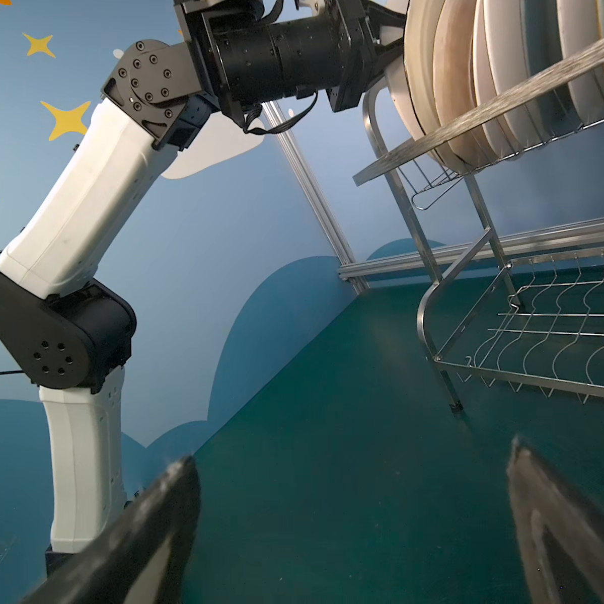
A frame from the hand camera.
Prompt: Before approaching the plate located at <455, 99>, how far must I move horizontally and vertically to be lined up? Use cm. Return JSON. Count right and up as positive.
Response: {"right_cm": 10.0, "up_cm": 8.3}

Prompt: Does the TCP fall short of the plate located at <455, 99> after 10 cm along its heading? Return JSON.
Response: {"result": true}

